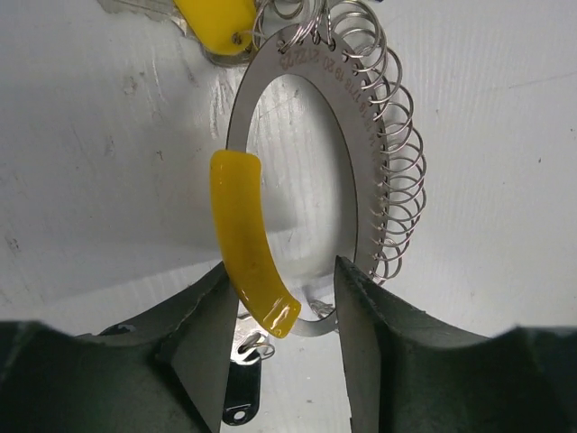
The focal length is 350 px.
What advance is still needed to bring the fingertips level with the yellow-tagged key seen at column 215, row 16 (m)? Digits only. 0.038
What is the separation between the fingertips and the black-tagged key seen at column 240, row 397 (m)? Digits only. 0.090
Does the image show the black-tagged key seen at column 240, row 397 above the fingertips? no
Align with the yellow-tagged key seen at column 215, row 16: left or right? left
